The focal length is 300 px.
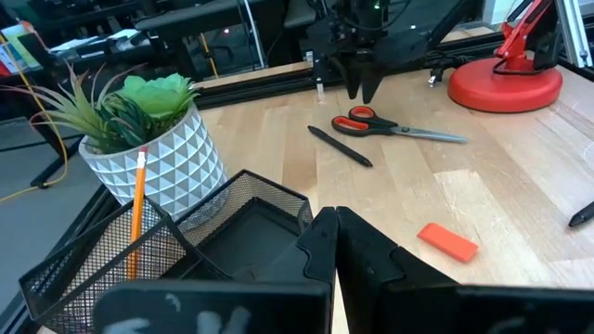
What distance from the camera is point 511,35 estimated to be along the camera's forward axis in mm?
428

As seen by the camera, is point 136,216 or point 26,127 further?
point 26,127

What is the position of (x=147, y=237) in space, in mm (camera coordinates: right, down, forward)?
(-119, 53, 233)

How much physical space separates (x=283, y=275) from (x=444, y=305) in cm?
3.2

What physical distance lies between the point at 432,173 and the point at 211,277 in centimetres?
27.4

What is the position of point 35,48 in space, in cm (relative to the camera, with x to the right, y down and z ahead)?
(-152.4, -70.2, 171.7)

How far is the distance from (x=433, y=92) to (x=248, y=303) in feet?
1.804

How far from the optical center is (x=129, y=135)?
0.934 ft

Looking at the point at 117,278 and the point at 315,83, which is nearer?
the point at 117,278

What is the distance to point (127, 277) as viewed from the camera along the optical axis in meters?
0.232

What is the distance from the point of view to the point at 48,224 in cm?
185.3

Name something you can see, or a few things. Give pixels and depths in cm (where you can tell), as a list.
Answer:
- black mesh organizer (232, 223)
- orange pencil (137, 213): 25.8 cm

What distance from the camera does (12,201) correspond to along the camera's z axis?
2.144 meters

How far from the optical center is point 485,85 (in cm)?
44.1

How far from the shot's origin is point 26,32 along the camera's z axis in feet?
5.541

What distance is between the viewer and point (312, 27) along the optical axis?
1.368 ft

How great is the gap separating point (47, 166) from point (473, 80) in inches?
119.80

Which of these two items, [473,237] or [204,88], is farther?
[204,88]
